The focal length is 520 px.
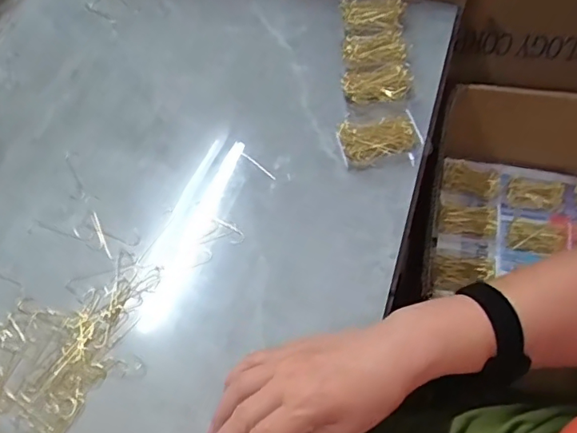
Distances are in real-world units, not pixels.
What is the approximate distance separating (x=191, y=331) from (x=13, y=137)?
0.314 metres

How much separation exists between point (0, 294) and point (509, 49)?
695 mm

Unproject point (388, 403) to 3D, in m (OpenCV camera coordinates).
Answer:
(0.067, 0.125, 0.347)

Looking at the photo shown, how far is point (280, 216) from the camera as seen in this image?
1.592 feet

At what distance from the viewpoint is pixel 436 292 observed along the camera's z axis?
0.644m

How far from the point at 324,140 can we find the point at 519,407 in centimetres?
34.5

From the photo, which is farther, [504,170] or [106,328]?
[504,170]

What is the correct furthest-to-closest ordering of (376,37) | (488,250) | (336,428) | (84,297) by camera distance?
(488,250) > (376,37) > (84,297) > (336,428)

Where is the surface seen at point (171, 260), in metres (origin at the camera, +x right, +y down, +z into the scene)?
(-0.104, 0.039, 0.462)

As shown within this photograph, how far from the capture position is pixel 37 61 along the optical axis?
0.625m

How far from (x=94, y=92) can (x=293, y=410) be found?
0.426 meters

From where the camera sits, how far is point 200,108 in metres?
0.570

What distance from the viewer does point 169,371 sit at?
0.401 m

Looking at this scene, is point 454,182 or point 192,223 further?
point 454,182

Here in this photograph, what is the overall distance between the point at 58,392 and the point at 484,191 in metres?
0.584

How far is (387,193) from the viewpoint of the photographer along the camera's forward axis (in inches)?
19.49

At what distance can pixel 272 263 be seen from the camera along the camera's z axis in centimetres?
45.8

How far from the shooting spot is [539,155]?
73.7 centimetres

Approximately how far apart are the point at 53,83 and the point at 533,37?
2.050ft

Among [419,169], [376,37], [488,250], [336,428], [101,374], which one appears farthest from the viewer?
[488,250]

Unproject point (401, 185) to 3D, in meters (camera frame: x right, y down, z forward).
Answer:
(0.108, -0.029, 0.498)

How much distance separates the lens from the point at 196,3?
696mm
